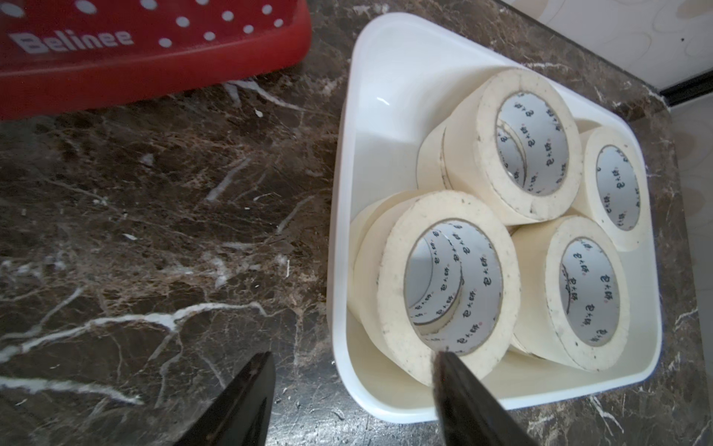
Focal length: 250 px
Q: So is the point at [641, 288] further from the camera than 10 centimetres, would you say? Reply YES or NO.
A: YES
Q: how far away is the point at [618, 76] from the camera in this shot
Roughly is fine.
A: ~43 centimetres
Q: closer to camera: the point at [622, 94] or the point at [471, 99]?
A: the point at [471, 99]
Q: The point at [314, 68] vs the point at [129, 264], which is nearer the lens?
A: the point at [129, 264]
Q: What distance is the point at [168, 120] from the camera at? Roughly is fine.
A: ~18 centimetres
